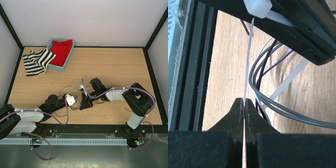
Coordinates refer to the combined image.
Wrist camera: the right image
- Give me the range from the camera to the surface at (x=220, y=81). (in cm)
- I'd say 22.6 cm.
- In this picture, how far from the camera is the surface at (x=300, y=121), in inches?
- The depth is 6.2 in.
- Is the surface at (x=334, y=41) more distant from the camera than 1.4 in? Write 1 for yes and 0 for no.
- 1
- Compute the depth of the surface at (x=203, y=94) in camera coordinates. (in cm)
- Roughly 23.7 cm from the viewpoint.
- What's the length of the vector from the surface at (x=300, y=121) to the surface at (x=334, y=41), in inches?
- Just about 3.8 in.
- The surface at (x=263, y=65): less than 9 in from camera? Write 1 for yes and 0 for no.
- 1
